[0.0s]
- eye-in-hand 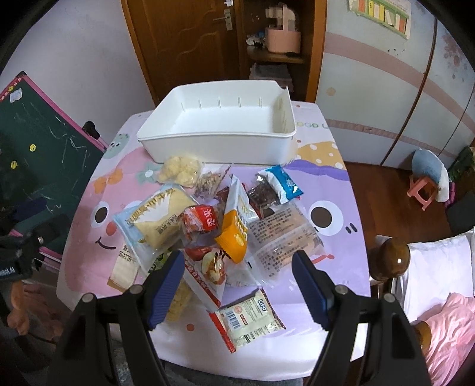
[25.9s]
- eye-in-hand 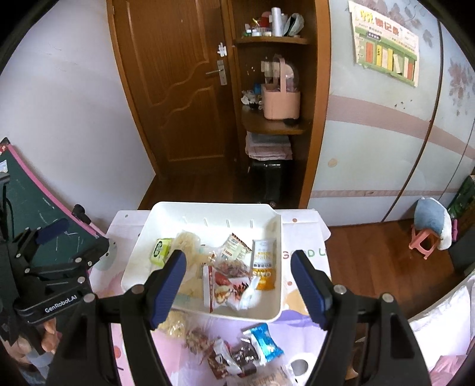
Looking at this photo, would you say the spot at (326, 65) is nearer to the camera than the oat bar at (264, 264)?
no
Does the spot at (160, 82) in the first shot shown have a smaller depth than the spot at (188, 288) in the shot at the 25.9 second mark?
no
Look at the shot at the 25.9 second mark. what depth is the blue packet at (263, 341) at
10.1 inches
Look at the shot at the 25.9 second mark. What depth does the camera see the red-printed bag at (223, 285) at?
11.9 inches
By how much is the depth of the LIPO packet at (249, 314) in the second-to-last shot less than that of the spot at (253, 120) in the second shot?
24.7 inches
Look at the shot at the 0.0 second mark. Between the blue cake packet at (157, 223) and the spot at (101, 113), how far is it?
44.5 inches
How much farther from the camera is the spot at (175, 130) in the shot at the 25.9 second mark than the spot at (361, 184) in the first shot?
10.1 inches
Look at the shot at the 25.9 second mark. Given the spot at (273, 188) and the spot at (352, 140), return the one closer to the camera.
the spot at (352, 140)
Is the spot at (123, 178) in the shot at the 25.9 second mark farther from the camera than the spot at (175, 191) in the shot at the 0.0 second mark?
yes
